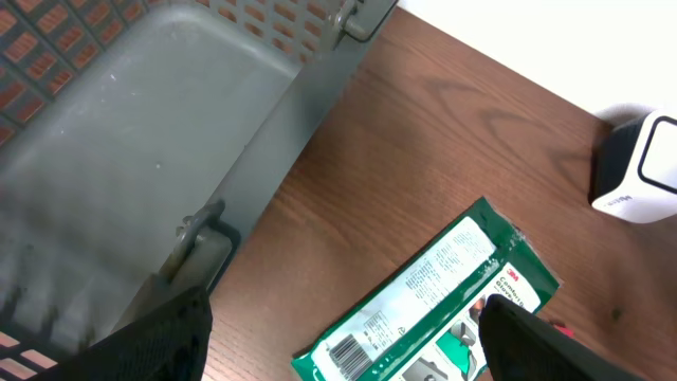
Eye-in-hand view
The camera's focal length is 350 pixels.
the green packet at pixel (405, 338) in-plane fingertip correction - 67 mm to the right / 222 mm down
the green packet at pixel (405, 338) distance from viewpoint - 356 mm
